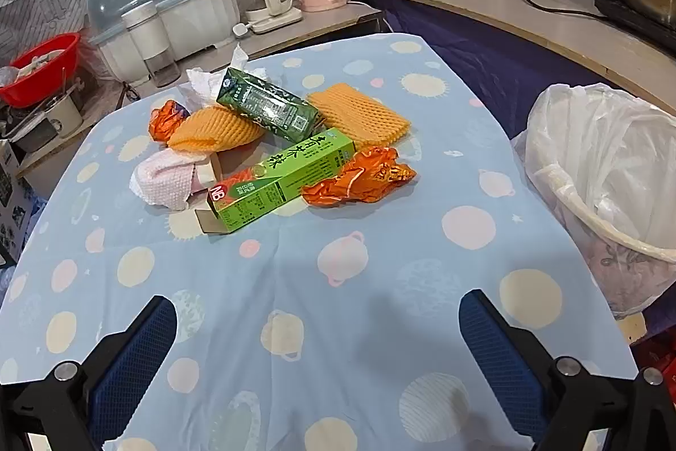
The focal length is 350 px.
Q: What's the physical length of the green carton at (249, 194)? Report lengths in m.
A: 0.167 m
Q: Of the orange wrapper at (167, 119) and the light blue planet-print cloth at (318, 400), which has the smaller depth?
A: The light blue planet-print cloth
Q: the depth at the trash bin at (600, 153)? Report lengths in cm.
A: 35.1 cm
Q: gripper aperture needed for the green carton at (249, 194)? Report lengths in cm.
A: 4.6 cm
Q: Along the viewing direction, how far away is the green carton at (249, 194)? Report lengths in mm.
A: 317 mm
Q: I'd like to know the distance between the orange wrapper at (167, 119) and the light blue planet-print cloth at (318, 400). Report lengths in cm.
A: 40.3 cm
